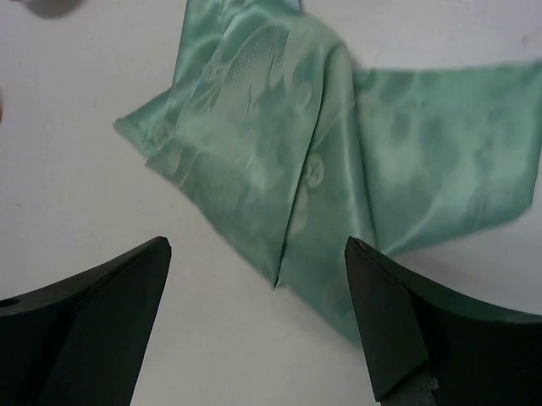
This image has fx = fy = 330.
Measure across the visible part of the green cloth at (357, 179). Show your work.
Actual size ≈ 36.5 cm
Edge pixels: (116, 123), (514, 217)
Size in the image = √((514 − 116)² + (217 − 123)²) = 409 px
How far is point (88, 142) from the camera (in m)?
0.397
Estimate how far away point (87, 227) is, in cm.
40.9
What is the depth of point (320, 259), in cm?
27.8
